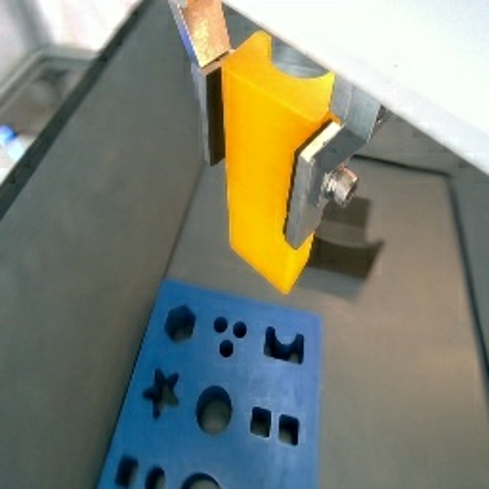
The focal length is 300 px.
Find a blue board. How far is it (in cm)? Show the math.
Pixel: (222, 392)
Opposite edges: (130, 384), (317, 390)
Size in the image = sqrt((317 - 130)^2 + (390 - 384)^2) = 187 px
Real size ≈ 22.9 cm
Distance = focal length * real size / size in the image = 300 * 22.9 / 187 = 36.7 cm
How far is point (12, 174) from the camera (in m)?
0.38
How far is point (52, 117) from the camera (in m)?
0.44
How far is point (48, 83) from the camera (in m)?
0.75
